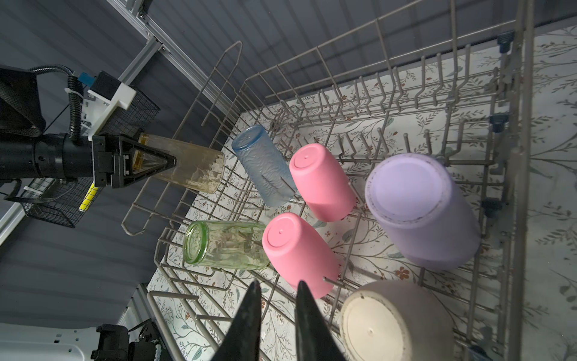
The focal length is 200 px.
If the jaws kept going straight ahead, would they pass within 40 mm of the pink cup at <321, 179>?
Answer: no
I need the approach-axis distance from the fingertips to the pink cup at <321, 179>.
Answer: 0.19 m from the fingertips.
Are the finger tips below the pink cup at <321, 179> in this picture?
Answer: Yes.
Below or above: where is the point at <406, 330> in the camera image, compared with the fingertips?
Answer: The point at <406, 330> appears below the fingertips in the camera image.
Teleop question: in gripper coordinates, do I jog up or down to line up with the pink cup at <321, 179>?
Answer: It's down.
